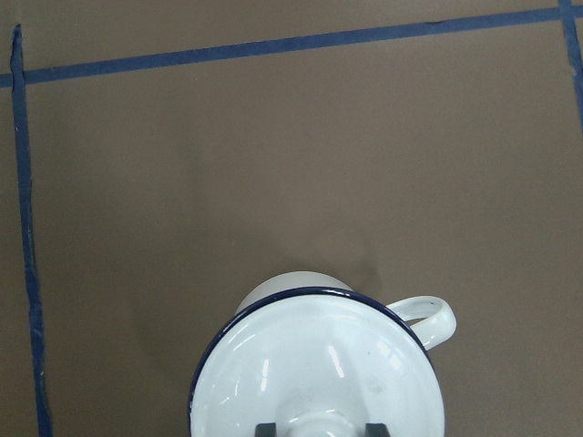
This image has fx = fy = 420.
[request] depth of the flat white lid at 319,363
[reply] 18.2 centimeters
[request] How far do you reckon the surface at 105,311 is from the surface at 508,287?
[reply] 27.9 centimeters
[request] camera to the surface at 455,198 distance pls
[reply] 29.6 centimeters
